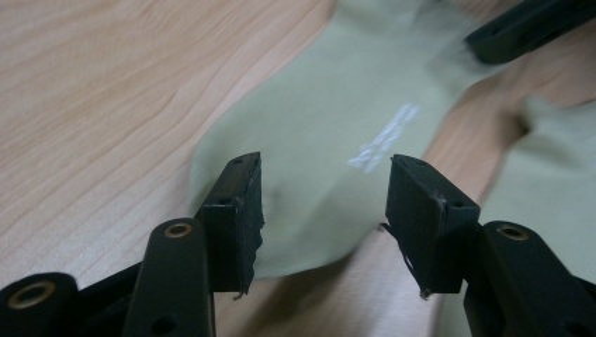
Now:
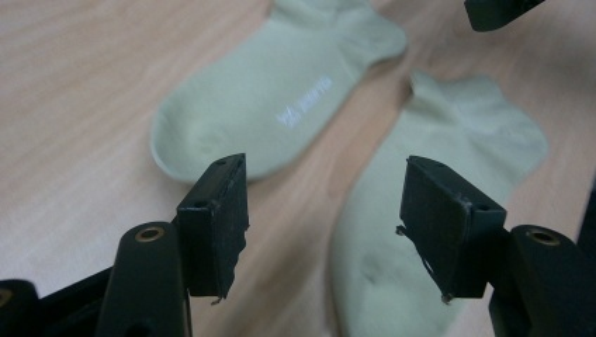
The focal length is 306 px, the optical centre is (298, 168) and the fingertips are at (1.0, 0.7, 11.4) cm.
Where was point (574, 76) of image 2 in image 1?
out of view
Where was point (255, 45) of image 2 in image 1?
[315, 58]
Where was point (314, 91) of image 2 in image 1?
[396, 123]
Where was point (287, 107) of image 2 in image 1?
[362, 145]
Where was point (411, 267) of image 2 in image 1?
out of view
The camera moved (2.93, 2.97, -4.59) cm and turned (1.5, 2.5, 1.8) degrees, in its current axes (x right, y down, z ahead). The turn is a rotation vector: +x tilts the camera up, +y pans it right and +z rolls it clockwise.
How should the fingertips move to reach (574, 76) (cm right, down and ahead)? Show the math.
In image 1: out of view, so can't triangulate
Depth by eye ≈ 23.6 cm
Right of the camera ≈ 21.5 cm
Down from the camera ≈ -7.2 cm
From the fingertips = (right, down, depth) - fingertips = (21.5, -7.2, 23.6) - (1.0, 0.7, 11.4) = (20.5, -7.9, 12.2) cm
Is that point where the fingertips would close? no
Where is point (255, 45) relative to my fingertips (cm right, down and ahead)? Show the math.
In image 1: (315, 58)
Lens distortion: small
Corrected for the turn = (315, 58) rotated by (-1.5, -2.5, -1.8) degrees = (298, 67)
Shift in x = 298 - 255 = 43 px
Pixels from centre = 298 - 298 = 0 px
Depth = (focal length · move right - pixels from centre · move ahead) / shift = (306 · 2.93 - 0 · (-4.59)) / 43 = (896.58 - 0) / 43 = 896.58 / 43 = 20.9 cm
Right of the camera = (x - centre x) · depth / focal length = (255 - 298) · 20.9 / 306 = -2.9 cm
Down from the camera = (y - centre y) · depth / focal length = (45 - 168) · 20.9 / 306 = -8.4 cm
From the fingertips = (right, down, depth) - fingertips = (-2.9, -8.4, 20.9) - (1.0, 0.7, 11.4) = (-3.9, -9.1, 9.5) cm
Is that point where the fingertips would close? no
